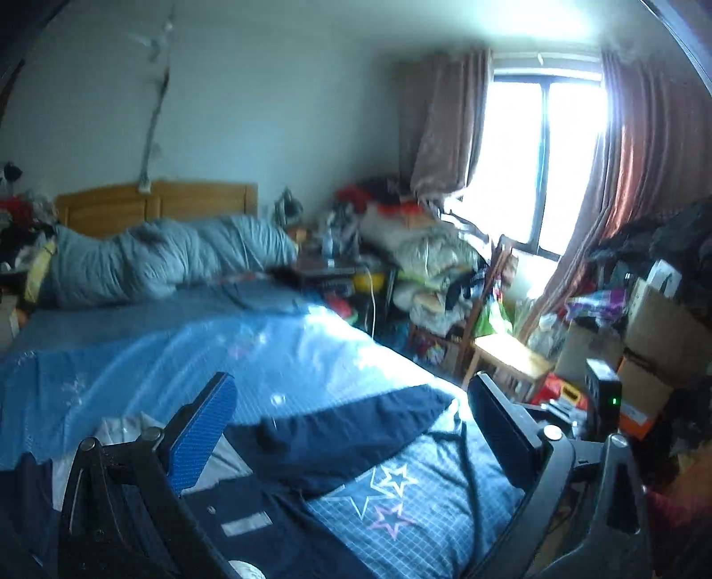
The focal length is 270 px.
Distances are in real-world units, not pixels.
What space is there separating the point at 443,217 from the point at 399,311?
0.716m

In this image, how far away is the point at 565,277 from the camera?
1.159 m

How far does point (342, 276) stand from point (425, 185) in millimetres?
905

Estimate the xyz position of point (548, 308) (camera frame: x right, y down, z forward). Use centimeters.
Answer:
(105.6, 7.1, 121.4)

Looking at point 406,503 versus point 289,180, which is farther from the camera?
point 289,180

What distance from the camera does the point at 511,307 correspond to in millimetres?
1610

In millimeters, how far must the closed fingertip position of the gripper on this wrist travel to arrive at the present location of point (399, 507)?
412

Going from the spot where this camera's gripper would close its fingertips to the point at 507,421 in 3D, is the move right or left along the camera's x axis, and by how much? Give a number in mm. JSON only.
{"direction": "right", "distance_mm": 53}

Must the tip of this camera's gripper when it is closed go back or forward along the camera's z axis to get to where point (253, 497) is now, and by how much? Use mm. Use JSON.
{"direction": "forward", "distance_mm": 220}

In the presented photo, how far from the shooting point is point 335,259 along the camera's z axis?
1715 millimetres

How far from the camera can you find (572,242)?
3.739 ft

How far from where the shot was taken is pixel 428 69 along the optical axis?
1.696 meters

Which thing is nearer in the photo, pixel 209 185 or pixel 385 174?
pixel 209 185

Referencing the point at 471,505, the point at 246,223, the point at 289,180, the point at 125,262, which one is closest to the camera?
the point at 471,505

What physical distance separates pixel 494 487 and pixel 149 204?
213.7 cm

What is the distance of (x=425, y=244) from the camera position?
5.512 ft

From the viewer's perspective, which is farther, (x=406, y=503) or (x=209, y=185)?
(x=209, y=185)

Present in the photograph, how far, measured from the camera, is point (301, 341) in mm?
918

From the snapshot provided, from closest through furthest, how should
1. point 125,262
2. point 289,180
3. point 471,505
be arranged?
point 471,505 → point 125,262 → point 289,180

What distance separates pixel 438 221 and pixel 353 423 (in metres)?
1.454

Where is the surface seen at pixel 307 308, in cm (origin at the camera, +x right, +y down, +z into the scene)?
(-20.0, 5.6, 116.7)

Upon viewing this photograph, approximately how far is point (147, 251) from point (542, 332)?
198.1 cm

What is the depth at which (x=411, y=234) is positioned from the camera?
1.754m

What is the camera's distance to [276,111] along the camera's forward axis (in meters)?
1.677

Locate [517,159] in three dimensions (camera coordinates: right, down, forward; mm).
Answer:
(1236, -1028, 1606)

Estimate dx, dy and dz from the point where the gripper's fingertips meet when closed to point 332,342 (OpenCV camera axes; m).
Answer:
(-0.073, 0.128, 0.811)

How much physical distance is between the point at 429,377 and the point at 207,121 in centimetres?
202.5
